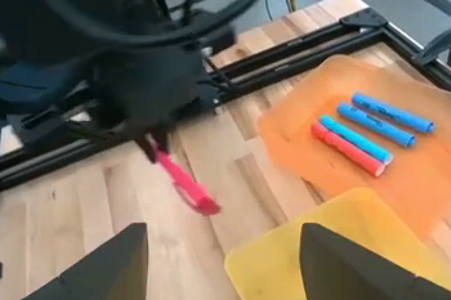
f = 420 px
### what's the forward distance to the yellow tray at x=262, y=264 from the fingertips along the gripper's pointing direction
32.9 centimetres.

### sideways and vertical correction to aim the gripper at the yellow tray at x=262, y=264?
Right by 7.7 centimetres, down by 22.5 centimetres.

